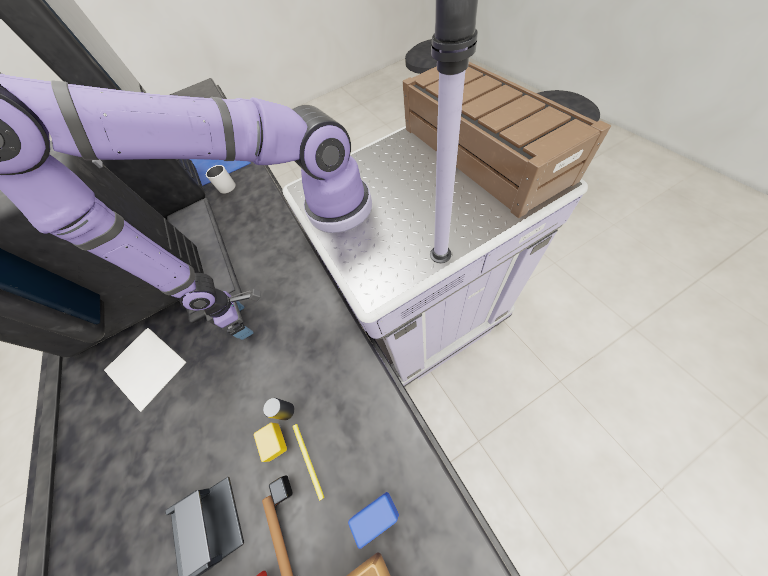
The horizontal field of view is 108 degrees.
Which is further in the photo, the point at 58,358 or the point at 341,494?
the point at 58,358

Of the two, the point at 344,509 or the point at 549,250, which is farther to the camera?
the point at 549,250

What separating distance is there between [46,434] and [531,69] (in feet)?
12.412

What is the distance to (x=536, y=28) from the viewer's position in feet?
7.707

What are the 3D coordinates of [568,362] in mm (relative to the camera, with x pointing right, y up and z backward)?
(928, -375, -1396)

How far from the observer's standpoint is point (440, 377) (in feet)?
4.739

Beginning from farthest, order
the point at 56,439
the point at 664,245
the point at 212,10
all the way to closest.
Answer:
the point at 212,10 > the point at 664,245 > the point at 56,439

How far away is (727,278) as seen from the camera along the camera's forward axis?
1494 mm

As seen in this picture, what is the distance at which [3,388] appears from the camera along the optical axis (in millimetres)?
1776

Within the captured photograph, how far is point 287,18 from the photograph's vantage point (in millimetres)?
2513

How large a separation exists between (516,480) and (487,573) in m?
0.821

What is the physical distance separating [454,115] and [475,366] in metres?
1.306

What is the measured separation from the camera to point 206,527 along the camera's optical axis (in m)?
0.612

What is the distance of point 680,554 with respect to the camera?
3.351ft

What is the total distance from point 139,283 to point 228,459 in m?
0.566

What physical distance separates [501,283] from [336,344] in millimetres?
634

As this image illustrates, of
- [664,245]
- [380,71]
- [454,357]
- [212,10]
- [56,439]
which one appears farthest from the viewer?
[380,71]

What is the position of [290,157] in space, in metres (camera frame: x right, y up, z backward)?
(-0.193, 0.269, -0.572)

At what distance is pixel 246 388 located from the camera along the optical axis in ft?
2.505

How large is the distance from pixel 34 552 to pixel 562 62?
3.763 m

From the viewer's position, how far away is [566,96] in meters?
1.539

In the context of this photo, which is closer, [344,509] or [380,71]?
[344,509]

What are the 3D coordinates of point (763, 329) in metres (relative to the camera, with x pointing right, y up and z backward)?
(1.845, -0.202, -1.350)
